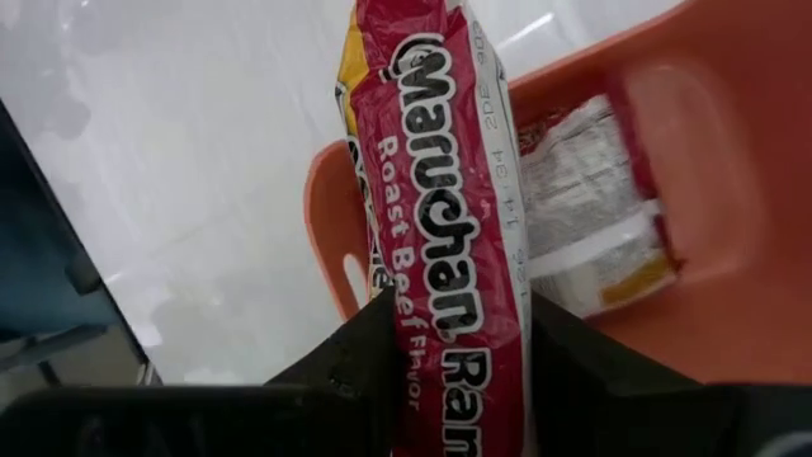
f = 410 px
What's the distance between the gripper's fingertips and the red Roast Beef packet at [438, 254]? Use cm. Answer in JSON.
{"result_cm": 3.8}
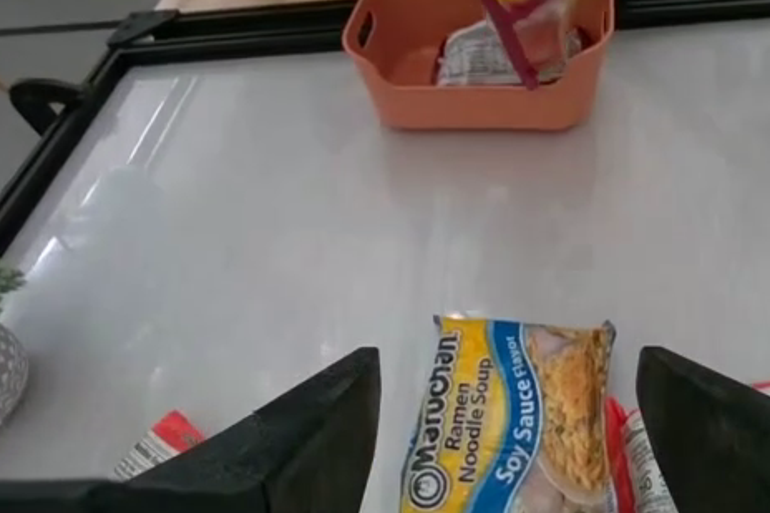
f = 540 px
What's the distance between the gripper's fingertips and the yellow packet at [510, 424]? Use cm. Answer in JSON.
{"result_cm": 17.4}
